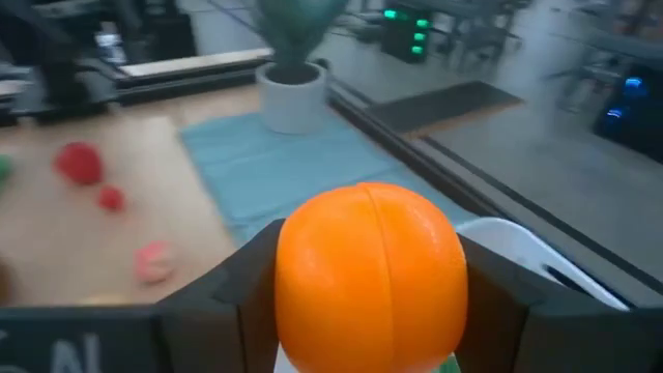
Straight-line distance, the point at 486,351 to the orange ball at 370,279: 2.9 cm.
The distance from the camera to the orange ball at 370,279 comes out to 7.5 cm.
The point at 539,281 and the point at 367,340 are 3.7 cm apart.
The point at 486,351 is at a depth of 7.2 cm.
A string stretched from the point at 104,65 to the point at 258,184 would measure 36.0 cm.
